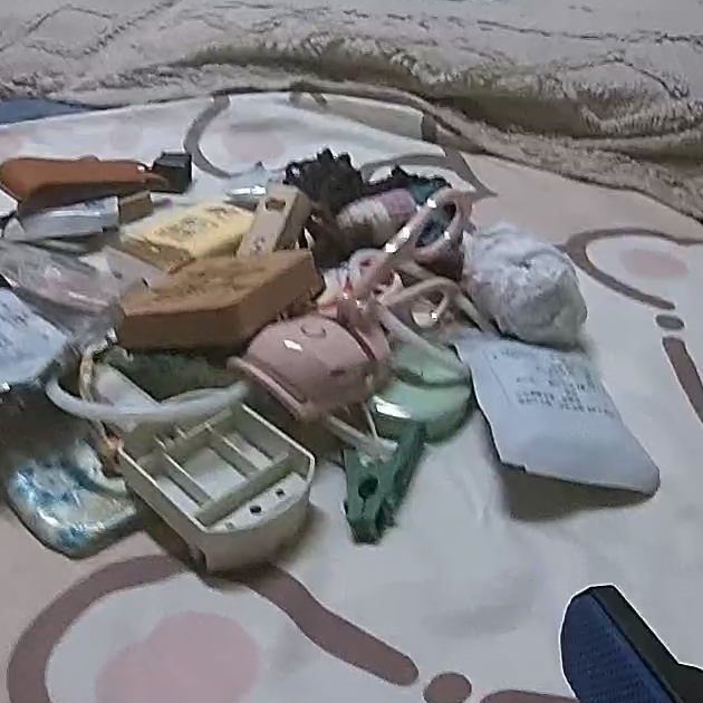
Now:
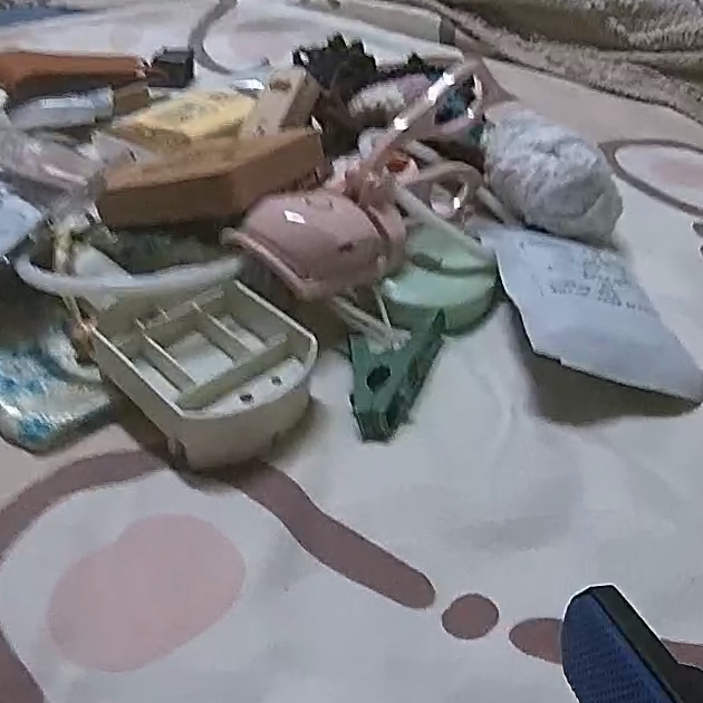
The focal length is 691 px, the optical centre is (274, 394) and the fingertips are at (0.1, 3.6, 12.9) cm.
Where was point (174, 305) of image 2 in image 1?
[190, 426]
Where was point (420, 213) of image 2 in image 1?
[402, 333]
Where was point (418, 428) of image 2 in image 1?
[402, 530]
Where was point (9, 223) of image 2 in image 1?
[36, 346]
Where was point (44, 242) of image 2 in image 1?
[70, 366]
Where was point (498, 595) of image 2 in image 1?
[471, 672]
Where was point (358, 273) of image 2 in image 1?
[349, 393]
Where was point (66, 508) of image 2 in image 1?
[104, 607]
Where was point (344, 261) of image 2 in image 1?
[336, 384]
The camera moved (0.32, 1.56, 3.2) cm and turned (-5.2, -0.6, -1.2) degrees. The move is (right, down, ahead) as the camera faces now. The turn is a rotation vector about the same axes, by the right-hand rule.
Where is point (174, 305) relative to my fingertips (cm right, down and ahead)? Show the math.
In image 1: (190, 426)
Lens distortion: small
Corrected for the turn = (190, 426) rotated by (5.2, 0.6, 1.2) degrees = (197, 362)
Parallax in y = 362 - 305 = 57 px
Pixels from centre = 362 - 394 = -32 px
Depth = (focal length · move down - pixels from centre · move ahead) / parallax = (691 · 1.56 - (-32) · 3.2) / 57 = (1077.96 - (-102.4)) / 57 = 1180.36 / 57 = 20.7 cm
Right of the camera = (x - centre x) · depth / focal length = (174 - 274) · 20.7 / 691 = -3.0 cm
Down from the camera = (y - centre y) · depth / focal length = (305 - 394) · 20.7 / 691 = -2.7 cm
From the fingertips = (right, down, depth) - fingertips = (-3.0, -2.7, 20.7) - (0.1, 3.6, 12.9) = (-3.1, -6.3, 7.8) cm
Would closing now pinch that exact spot? no
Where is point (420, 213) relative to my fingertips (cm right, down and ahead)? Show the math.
In image 1: (402, 333)
Lens distortion: too large to triangulate
Depth by eye ≈ 21.9 cm
Right of the camera ≈ 4.8 cm
Down from the camera ≈ -6.0 cm
From the fingertips = (right, down, depth) - fingertips = (4.8, -6.0, 21.9) - (0.1, 3.6, 12.9) = (4.7, -9.6, 9.0) cm
Would closing now pinch that exact spot? no
